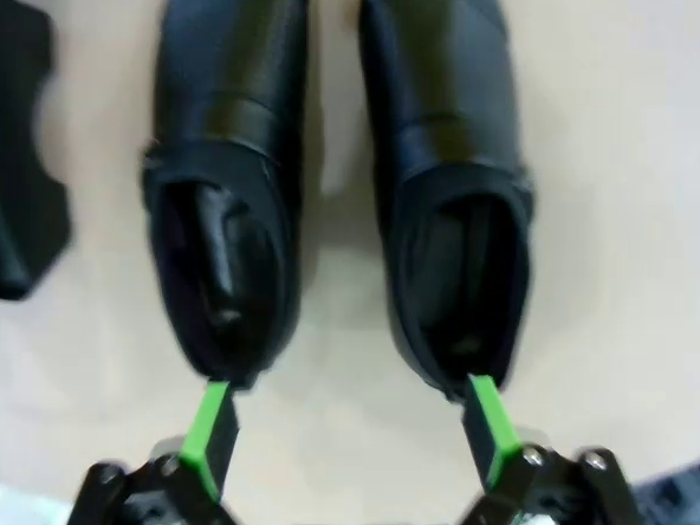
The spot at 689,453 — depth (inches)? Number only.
15
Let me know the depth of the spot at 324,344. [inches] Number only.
12
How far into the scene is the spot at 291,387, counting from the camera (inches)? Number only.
12
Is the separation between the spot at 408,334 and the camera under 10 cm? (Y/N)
N
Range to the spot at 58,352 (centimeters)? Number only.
30
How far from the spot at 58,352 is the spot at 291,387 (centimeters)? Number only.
21
